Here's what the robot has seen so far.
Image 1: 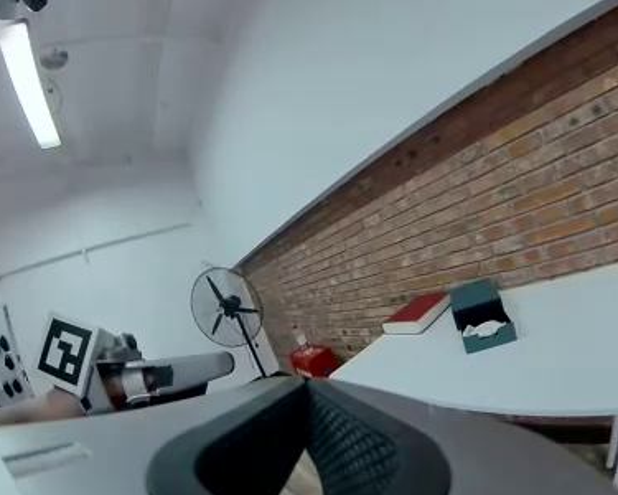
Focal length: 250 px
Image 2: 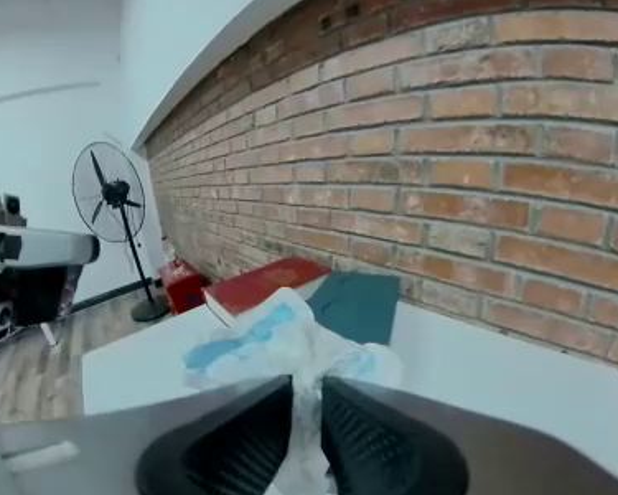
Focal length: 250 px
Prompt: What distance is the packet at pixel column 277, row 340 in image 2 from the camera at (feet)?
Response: Around 0.4 feet.

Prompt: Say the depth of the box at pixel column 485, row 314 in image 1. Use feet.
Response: Around 2.0 feet.

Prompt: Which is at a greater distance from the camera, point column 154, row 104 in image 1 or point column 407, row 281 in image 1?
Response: Point column 154, row 104 in image 1.

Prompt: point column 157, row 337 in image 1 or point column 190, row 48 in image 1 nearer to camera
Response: Point column 190, row 48 in image 1.

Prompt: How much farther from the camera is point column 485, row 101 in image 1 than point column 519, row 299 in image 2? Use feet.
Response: 1.1 feet.

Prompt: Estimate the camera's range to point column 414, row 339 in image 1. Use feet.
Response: Around 2.5 feet.

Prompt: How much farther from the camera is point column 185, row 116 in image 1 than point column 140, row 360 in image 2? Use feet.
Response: 6.7 feet.

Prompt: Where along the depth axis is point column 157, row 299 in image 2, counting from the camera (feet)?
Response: Around 6.3 feet.

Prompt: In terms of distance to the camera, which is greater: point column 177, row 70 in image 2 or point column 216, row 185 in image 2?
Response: Point column 216, row 185 in image 2.

